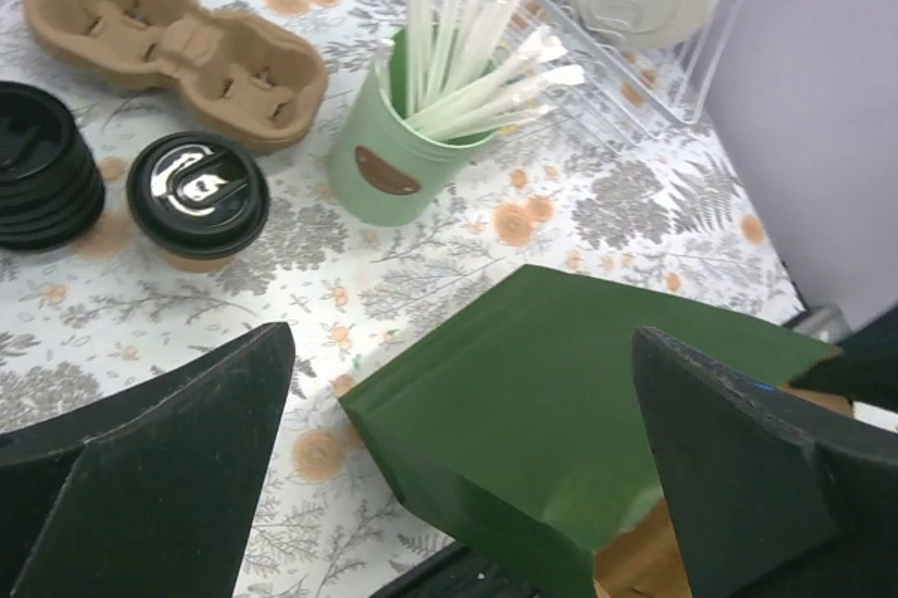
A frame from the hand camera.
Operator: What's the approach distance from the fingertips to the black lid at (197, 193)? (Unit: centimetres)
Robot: 19.5 cm
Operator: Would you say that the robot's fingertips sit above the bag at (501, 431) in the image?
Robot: Yes
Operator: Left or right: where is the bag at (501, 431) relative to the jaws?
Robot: Right
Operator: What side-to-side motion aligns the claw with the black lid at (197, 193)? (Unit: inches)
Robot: Left by 6.8 in
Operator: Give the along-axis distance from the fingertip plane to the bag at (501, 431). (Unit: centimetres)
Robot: 6.2 cm
